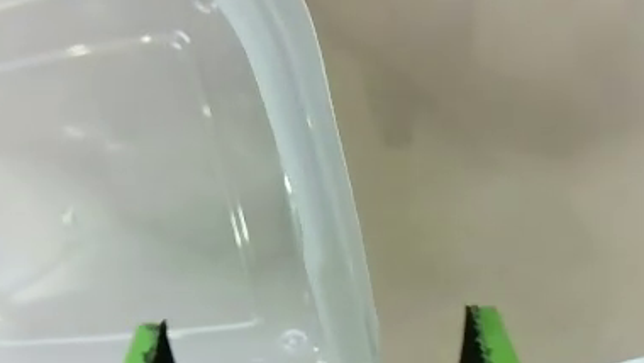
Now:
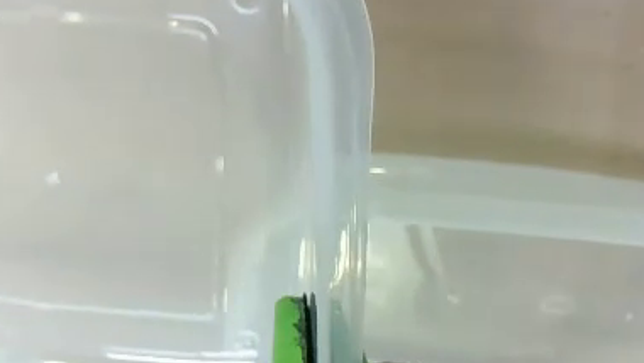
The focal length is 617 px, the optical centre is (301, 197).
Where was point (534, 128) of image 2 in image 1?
out of view
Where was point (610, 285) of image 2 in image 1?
out of view
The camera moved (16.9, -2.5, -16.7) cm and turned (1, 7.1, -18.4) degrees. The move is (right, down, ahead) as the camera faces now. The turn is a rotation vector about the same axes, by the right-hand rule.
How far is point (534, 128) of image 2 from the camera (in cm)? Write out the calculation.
In image 1: out of view, so can't triangulate
Depth ≈ 29.4 cm
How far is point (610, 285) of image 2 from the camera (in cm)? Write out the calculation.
In image 1: out of view, so can't triangulate
Depth ≈ 32.6 cm
